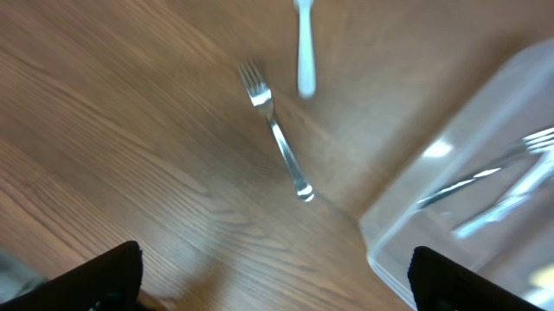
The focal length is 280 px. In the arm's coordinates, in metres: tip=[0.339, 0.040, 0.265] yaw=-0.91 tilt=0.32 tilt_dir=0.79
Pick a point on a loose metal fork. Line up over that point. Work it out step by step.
Loose metal fork: at (280, 142)
Where the gripper would land: (286, 153)
Error right in the image ≈ -0.008 m
Error up in the image ≈ 0.015 m
Image right, in the arm's axes = (cos(yaw), sin(yaw)) = (cos(-0.91), sin(-0.91)) = (0.614, -0.790)
Image up, in the arm's axes = (-sin(yaw), cos(yaw)) = (0.790, 0.614)
Move = error right · image right + error up · image up = -0.008 · (0.614, -0.790) + 0.015 · (0.790, 0.614) = (0.007, 0.016) m
New position = tip + move = (0.339, 0.040) + (0.007, 0.016) = (0.346, 0.056) m
Distance to move = √(0.007² + 0.016²) = 0.017 m
Lined up already (within 0.02 m)? 0.017 < 0.02, so yes
